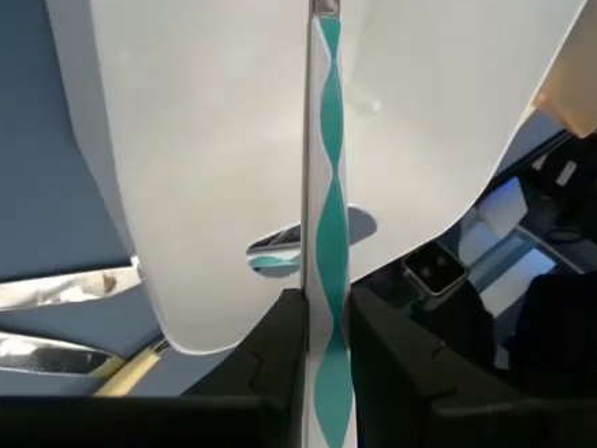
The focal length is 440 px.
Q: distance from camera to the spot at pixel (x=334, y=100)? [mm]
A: Approximately 100 mm
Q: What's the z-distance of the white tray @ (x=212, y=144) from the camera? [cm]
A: Approximately 18.4 cm
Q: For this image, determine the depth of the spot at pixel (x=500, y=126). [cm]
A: Approximately 15.2 cm
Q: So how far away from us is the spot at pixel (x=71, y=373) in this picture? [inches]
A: Approximately 8.6 in
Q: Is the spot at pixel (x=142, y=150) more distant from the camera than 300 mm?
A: No
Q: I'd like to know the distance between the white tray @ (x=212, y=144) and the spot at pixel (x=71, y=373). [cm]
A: Approximately 14.0 cm
